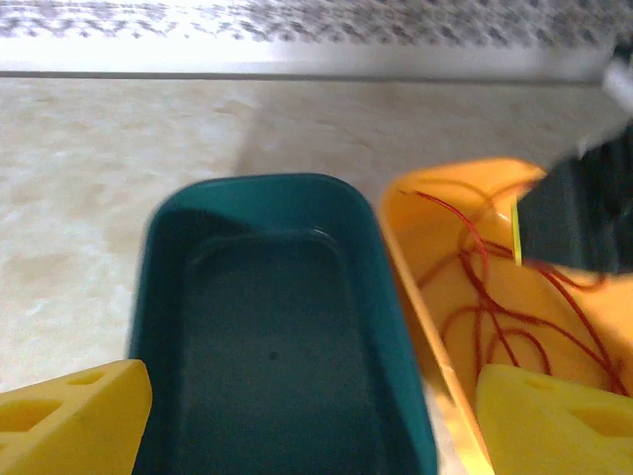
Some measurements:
fingers to the teal bin seen at column 271, row 341 forward along the approach axis (centimetres): 16
the orange tray seen at column 420, row 232 lateral side vs the fingertips: right
the teal bin seen at column 271, row 341 horizontal side vs hand: left
end effector advance needed to reach the orange tray seen at column 420, row 232 (centimetres): 25
